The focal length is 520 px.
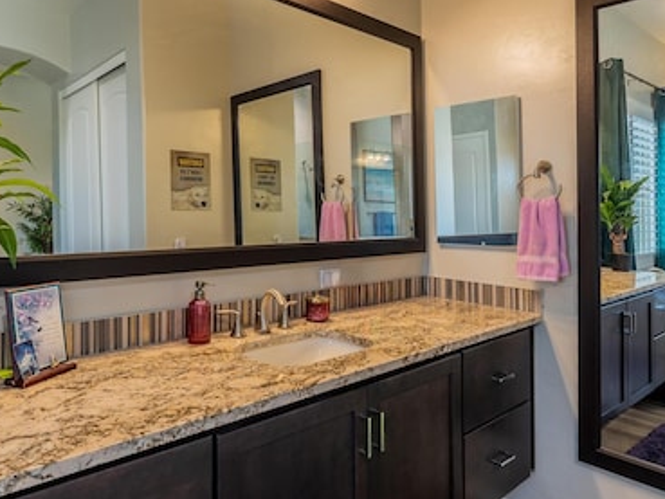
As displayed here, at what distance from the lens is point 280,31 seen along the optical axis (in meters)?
2.04

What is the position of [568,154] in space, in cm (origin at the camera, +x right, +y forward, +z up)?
(91, 221, 37)

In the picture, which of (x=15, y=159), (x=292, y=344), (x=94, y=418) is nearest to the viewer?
(x=94, y=418)

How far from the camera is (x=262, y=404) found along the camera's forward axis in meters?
1.13

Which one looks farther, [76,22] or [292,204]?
[292,204]

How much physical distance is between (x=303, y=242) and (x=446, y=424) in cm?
86

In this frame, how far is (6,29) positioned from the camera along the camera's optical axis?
1286 millimetres

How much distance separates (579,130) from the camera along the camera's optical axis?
2157mm

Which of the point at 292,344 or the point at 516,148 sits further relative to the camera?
the point at 516,148

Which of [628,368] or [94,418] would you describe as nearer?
[94,418]

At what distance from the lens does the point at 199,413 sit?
1.03 meters

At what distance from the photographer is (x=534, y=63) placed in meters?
2.29

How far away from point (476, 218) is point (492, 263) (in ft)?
0.71

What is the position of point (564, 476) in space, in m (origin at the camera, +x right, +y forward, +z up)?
(0.93, 2.22, -0.93)

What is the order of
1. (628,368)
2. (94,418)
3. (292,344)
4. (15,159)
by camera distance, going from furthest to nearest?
(628,368) > (292,344) > (15,159) > (94,418)

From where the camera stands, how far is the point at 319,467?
51.2 inches

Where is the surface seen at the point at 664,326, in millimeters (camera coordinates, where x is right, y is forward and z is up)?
(1237, 2148, -301)

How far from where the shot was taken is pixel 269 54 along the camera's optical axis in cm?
201

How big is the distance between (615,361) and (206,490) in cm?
177

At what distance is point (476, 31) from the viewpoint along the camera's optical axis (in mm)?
2450

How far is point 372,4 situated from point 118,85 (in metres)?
1.33

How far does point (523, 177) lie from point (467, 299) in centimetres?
59

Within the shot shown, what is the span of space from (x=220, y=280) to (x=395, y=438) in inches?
30.8
